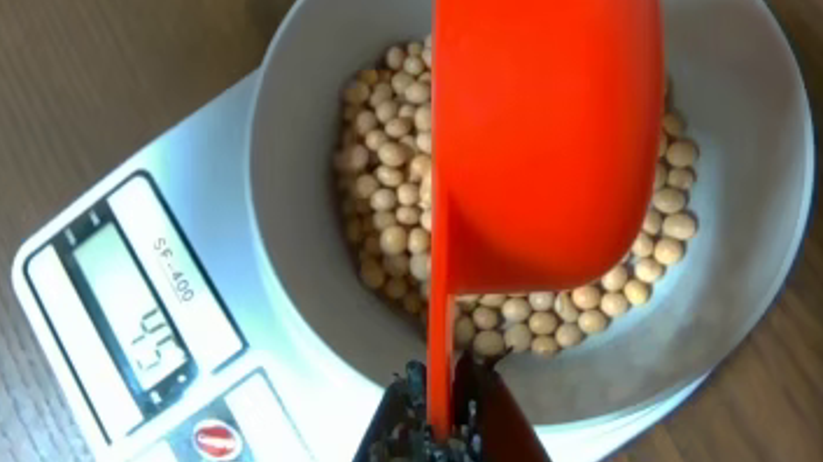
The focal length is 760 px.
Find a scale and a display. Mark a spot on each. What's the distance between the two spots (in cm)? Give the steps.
Scale: pixel (222, 404), depth ≈ 22.3 cm
Display: pixel (138, 323), depth ≈ 23.3 cm
Difference in the image plane ≈ 3.6 cm
Depth difference = 23.3 − 22.3 = 1.0 cm
Total distance = √(difference in the image plane² + depth difference²) = √(3.6² + 1.0²) = 3.7 cm
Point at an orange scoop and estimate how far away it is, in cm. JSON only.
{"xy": [549, 78], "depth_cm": 8.3}
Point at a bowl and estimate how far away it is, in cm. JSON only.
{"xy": [362, 10], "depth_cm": 18.7}
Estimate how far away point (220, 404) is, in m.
0.223
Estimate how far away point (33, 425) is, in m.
0.250
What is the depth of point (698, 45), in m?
0.178
